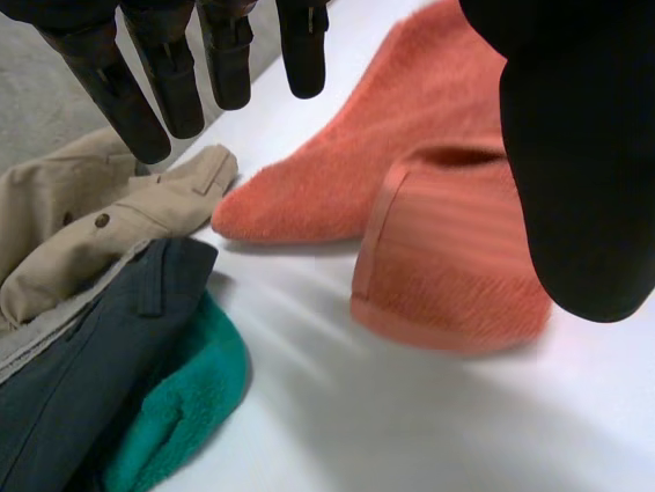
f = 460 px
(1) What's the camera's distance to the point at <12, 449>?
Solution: 217 millimetres.
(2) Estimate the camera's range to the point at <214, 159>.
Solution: 445 millimetres.
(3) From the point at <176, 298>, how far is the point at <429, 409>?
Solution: 160 millimetres.
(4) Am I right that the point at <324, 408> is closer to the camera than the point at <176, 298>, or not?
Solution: Yes.
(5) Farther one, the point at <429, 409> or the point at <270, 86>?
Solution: The point at <270, 86>.
